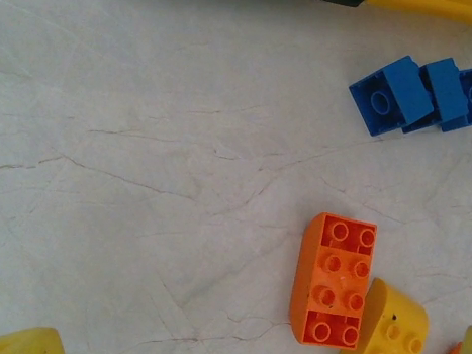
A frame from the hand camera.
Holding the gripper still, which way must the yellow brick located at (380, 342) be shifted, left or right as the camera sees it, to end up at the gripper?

left

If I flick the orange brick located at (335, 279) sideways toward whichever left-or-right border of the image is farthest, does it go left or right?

left

